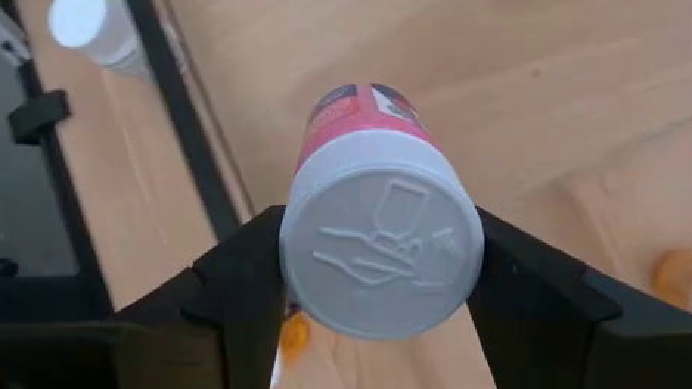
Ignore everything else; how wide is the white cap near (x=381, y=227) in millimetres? approx. 37 millimeters
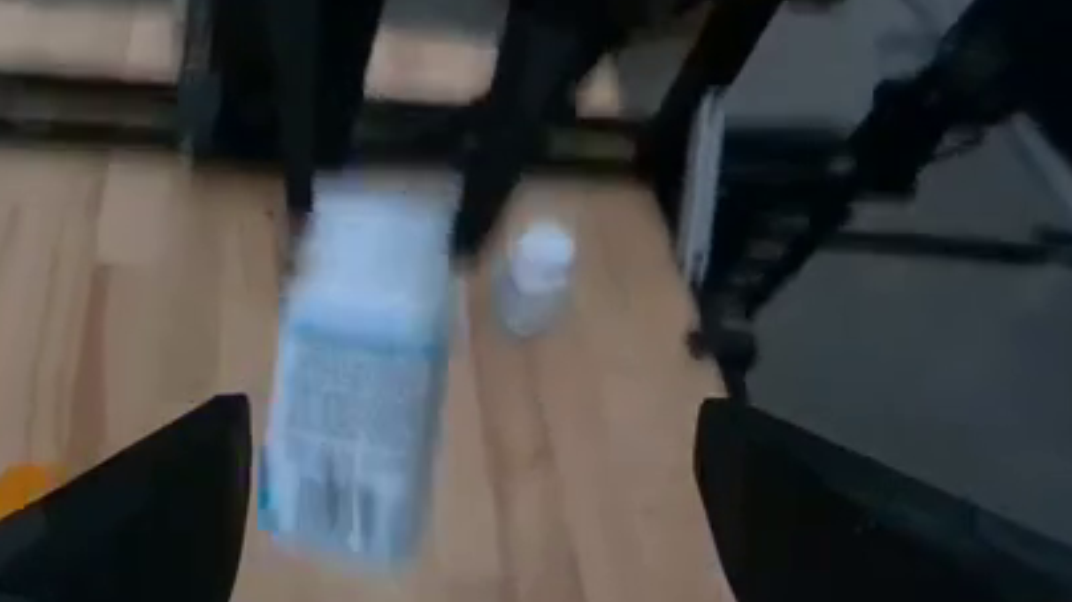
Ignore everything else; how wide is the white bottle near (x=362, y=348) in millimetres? approx. 39 millimeters
